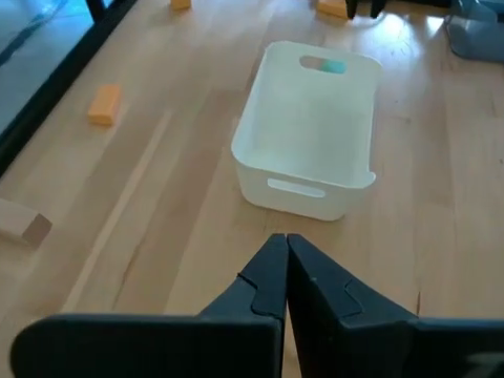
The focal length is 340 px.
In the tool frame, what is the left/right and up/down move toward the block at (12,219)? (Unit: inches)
left 10.0 inches, down 3.4 inches
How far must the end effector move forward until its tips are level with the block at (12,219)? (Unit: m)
0.211 meters
